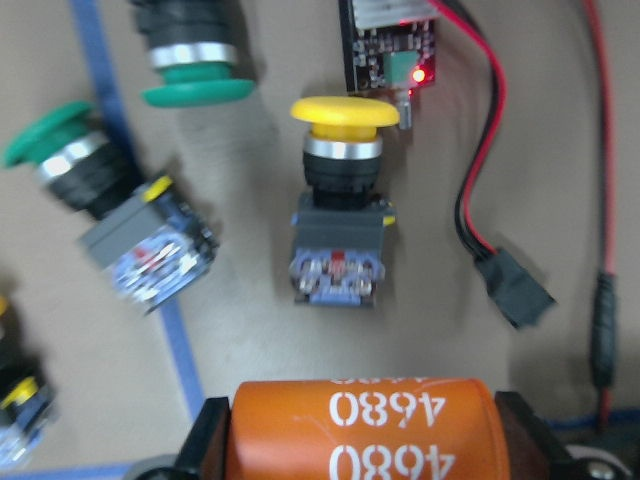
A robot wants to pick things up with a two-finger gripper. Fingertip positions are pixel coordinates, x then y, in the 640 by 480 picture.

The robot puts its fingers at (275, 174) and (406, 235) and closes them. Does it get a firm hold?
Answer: Yes

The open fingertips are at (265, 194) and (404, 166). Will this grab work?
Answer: Yes

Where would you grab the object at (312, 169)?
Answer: [[267, 196], [414, 201]]

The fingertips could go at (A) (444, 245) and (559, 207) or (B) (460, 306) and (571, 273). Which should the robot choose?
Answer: B

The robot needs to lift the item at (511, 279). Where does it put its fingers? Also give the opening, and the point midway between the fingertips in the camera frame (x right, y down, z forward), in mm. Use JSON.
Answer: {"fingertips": [[458, 302], [533, 240]], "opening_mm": 42, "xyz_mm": [77, 13, 206]}

